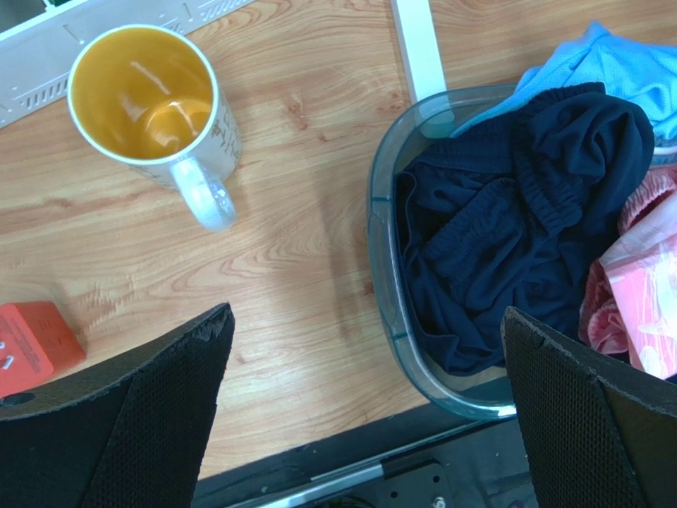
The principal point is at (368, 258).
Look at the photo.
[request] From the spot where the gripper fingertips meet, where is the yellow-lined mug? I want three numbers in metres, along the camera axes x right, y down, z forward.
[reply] (-0.170, -0.142, 0.205)
